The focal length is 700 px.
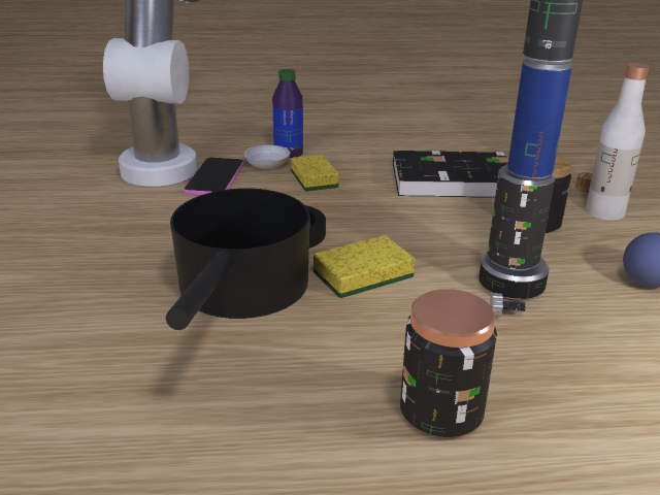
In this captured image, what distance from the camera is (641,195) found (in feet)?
3.79

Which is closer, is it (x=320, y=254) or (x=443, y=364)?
(x=443, y=364)

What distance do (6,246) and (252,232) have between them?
34.6cm

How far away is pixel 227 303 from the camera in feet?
2.69

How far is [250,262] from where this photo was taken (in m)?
0.79

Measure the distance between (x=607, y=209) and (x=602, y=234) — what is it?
5.7 cm

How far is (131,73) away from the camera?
3.545 feet

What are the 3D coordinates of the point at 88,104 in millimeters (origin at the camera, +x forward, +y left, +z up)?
(1540, 534, 315)

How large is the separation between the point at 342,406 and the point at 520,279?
0.29 meters

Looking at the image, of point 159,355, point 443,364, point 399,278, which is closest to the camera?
point 443,364

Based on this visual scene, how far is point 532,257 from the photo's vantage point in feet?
2.81

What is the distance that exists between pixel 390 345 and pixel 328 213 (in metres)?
0.34

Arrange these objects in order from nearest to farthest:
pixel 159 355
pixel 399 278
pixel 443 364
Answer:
pixel 443 364 → pixel 159 355 → pixel 399 278

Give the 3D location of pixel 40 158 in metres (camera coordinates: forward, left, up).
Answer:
(1.264, 0.524, 0.162)

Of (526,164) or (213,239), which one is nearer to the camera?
(526,164)

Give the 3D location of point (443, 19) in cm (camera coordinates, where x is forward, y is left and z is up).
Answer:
(243.4, -39.9, 79.9)

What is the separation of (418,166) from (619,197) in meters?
0.32

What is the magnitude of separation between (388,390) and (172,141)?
2.091 feet

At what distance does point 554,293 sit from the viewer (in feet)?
2.91

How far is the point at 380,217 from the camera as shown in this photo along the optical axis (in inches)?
42.23

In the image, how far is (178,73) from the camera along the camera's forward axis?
1.11 m

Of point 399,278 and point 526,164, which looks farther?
point 399,278

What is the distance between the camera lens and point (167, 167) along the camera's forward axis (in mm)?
1147
